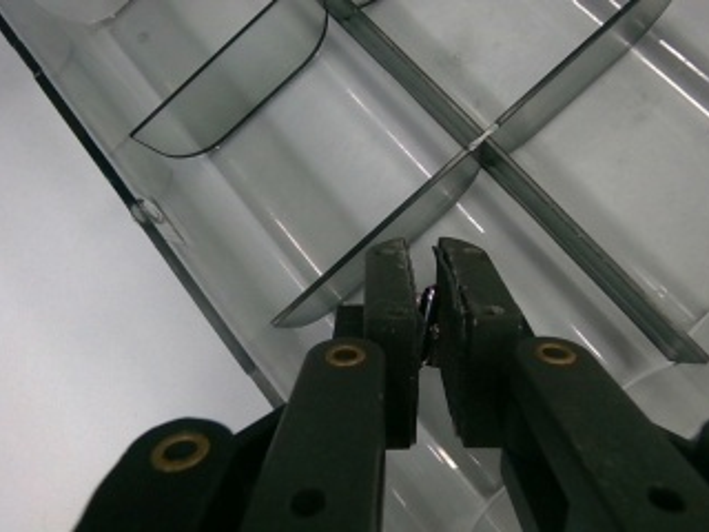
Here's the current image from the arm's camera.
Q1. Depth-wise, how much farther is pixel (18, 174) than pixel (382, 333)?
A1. 9.2 centimeters.

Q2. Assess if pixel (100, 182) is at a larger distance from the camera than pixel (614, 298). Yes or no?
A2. Yes.

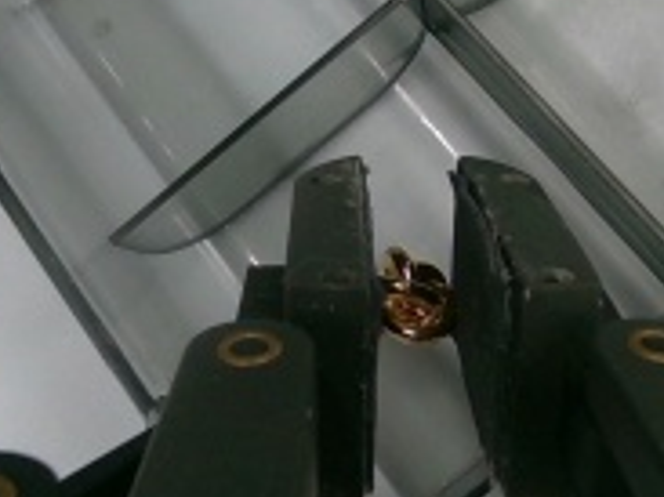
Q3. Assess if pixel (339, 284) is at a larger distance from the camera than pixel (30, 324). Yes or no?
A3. No.

